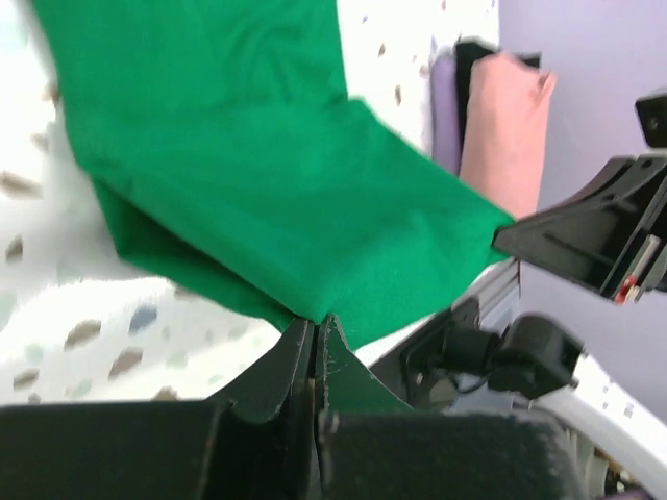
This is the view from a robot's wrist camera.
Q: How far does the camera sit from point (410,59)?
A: 0.438m.
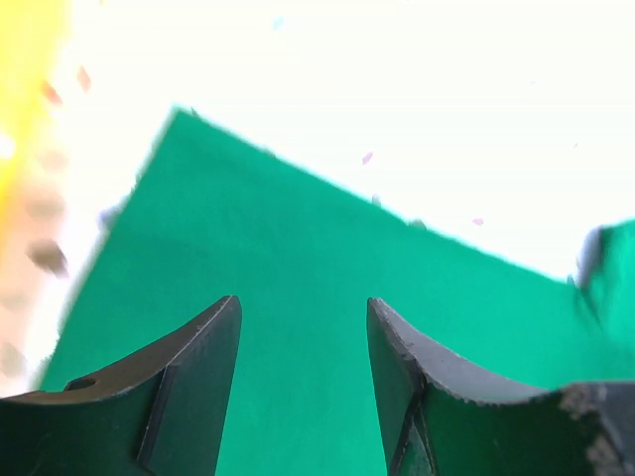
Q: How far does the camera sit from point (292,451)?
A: 0.270m.
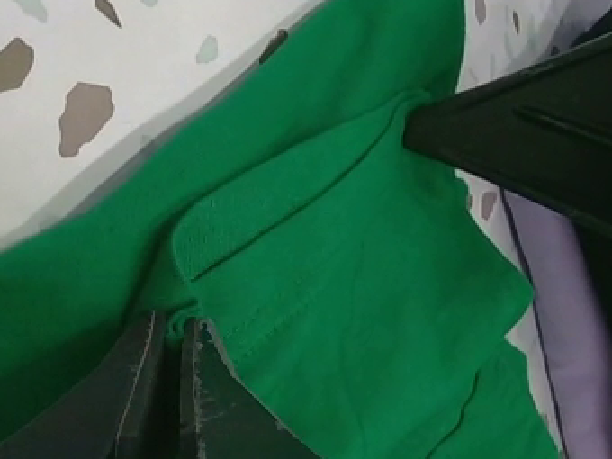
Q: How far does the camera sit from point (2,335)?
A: 0.126m.
